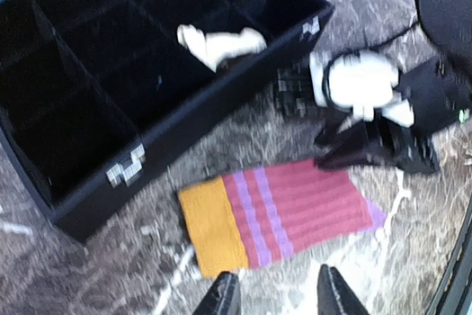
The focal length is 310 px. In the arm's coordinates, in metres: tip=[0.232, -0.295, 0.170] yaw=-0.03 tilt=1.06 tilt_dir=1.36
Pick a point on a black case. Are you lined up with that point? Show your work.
Black case: at (101, 99)
Spot straight below the gripper: (216, 296)
Gap right in the picture ~ -0.112 m
Gap up in the picture ~ 0.133 m
Picture right, in the arm's axes = (cos(yaw), sin(yaw)) = (cos(-0.03), sin(-0.03)) = (1.000, -0.030)
Picture up, in the arm's axes = (-sin(yaw), cos(yaw)) = (0.030, 1.000)
Move = gap right * picture right + gap up * picture up = -0.112 * (1.000, -0.030) + 0.133 * (0.030, 1.000) = (-0.108, 0.136) m
Target = tip + move = (0.232, -0.295) + (-0.108, 0.136) = (0.124, -0.159) m
Distance to move = sqrt((-0.108)**2 + 0.136**2) = 0.174 m
Lined up (within 0.02 m)? 0.174 >= 0.02, so no
